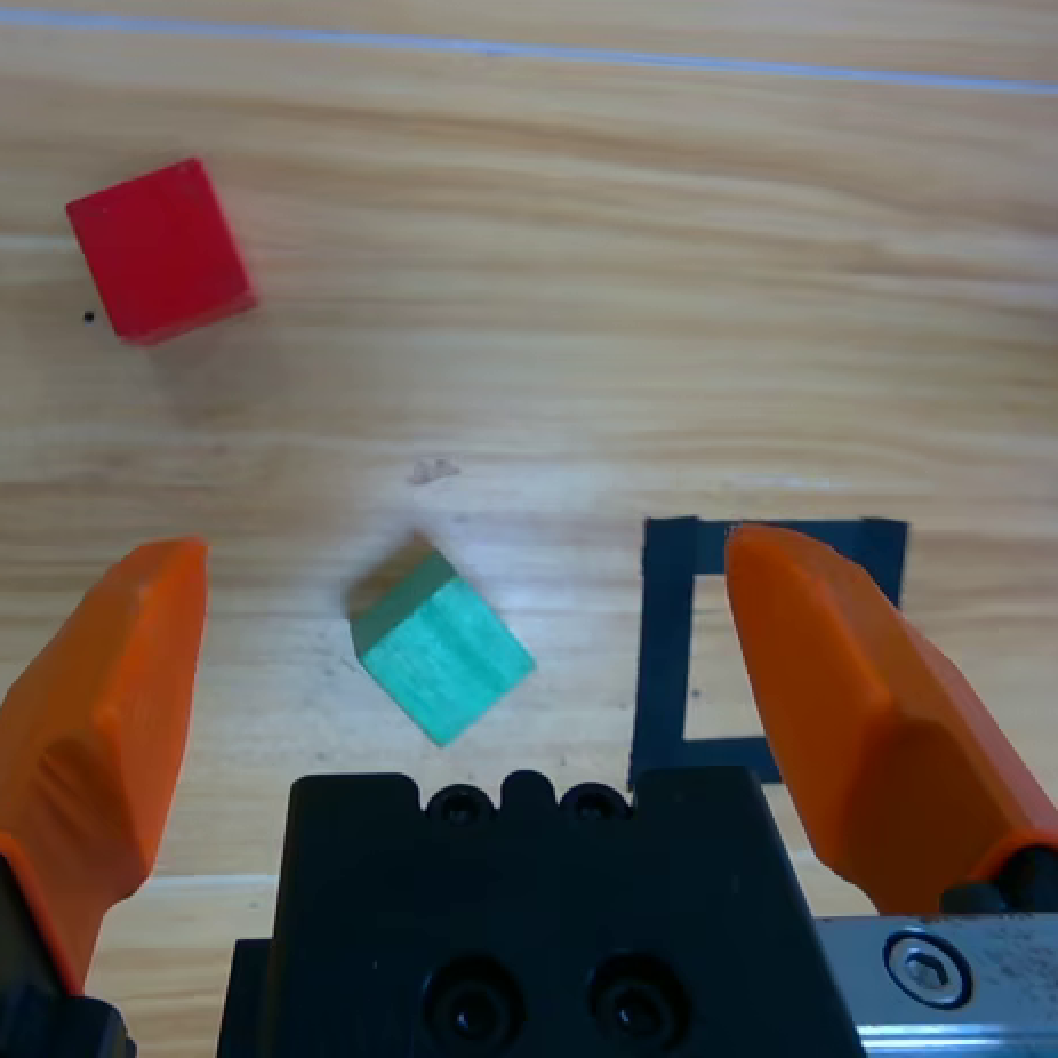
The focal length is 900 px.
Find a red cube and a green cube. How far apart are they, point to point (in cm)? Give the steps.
Red cube: pixel (158, 245), depth ≈ 24.8 cm
Green cube: pixel (437, 643), depth ≈ 27.4 cm
Offset across the image ≈ 13.8 cm
Depth offset = 27.4 - 24.8 = 2.6 cm
Total distance = √(offset across the image² + depth offset²) = √(13.8² + 2.6²) = 14.0 cm
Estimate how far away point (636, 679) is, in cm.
32.7
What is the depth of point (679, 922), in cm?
6.7
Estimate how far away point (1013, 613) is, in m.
0.342
